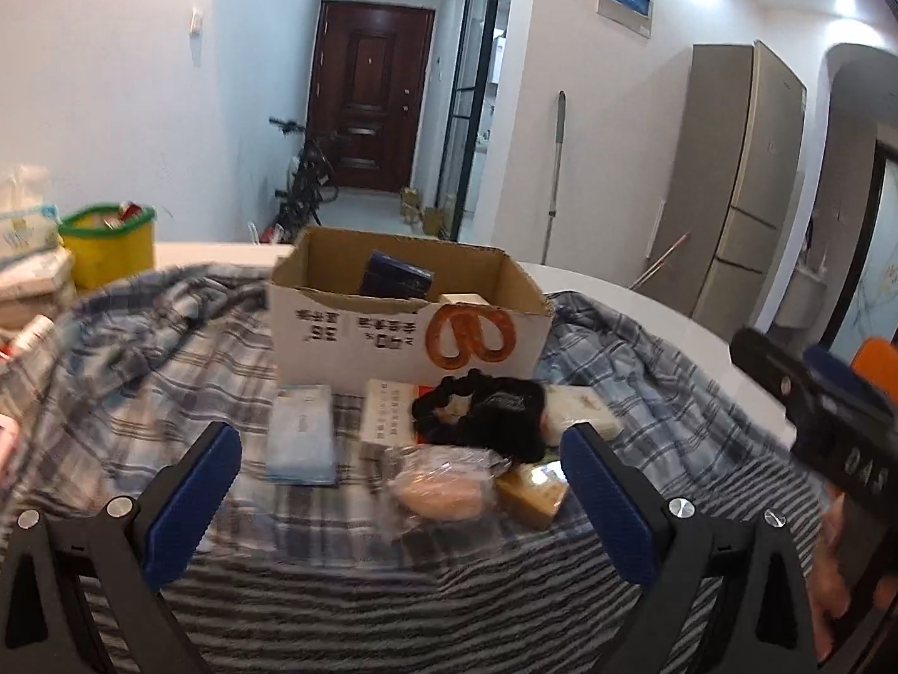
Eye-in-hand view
3D distance between the gold box seen at 529,495 and the white carton seen at 386,416 (centimeters): 10.9
less depth (the gold box seen at 529,495 vs the white carton seen at 386,416): gold box
farthest of the black scrunchie seen at 483,409 and the open cardboard box seen at 401,329: open cardboard box
closest between the light blue packet seen at 302,441 and the dark blue box seen at 395,275: light blue packet
